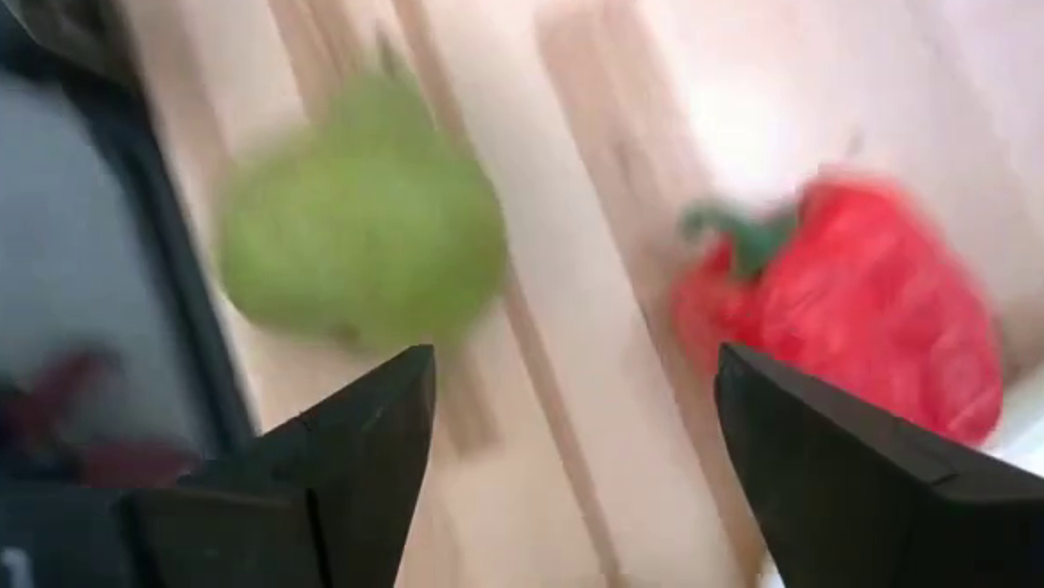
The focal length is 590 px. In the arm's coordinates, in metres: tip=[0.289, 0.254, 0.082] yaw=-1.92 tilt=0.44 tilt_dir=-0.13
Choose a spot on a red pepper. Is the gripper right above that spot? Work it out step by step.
Red pepper: pixel (841, 293)
Spot straight below the gripper: (581, 340)
Gap right in the picture ≈ 0.061 m
Gap up in the picture ≈ 0.015 m
Picture right, in the arm's axes = (cos(yaw), sin(yaw)) = (cos(-1.92), sin(-1.92)) = (-0.342, -0.940)
Picture up, in the arm's axes = (-sin(yaw), cos(yaw)) = (0.940, -0.342)
Move = gap right * picture right + gap up * picture up = 0.061 * (-0.342, -0.940) + 0.015 * (0.940, -0.342) = (-0.007, -0.062) m
New position = tip + move = (0.289, 0.254) + (-0.007, -0.062) = (0.282, 0.192) m
Distance to move = sqrt((-0.007)^2 + (-0.062)^2) = 0.062 m
Lined up (within 0.02 m)? 0.062 >= 0.02, so no
